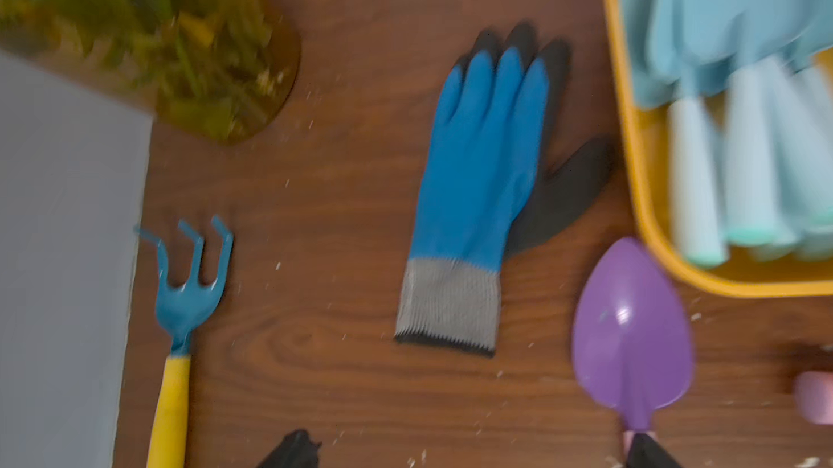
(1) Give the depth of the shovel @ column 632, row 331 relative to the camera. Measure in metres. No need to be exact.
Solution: 0.25 m
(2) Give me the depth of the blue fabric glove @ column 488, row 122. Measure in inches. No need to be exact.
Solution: 11 in
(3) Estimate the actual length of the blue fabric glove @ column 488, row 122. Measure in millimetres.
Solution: 206 mm
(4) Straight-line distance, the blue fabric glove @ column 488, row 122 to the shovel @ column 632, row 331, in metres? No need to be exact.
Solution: 0.17 m
